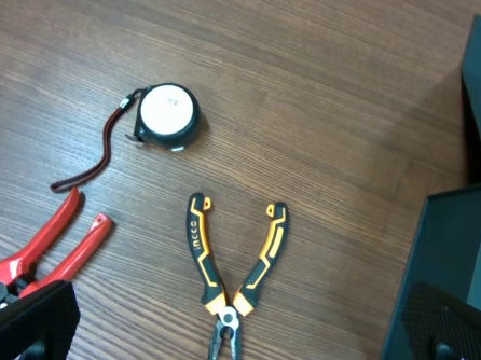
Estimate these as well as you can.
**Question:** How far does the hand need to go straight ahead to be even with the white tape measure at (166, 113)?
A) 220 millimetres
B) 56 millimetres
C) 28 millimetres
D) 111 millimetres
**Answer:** A

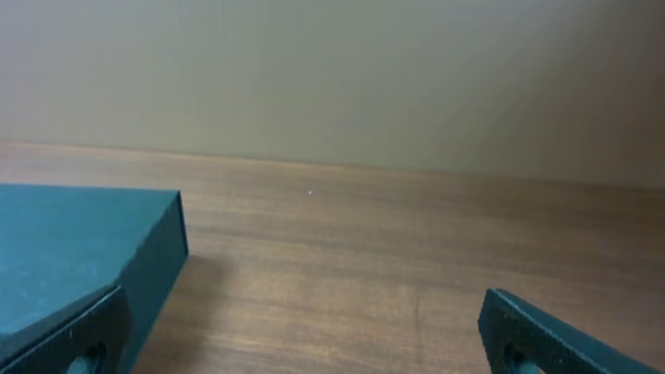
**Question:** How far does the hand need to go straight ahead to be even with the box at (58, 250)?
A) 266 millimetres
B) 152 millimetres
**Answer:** B

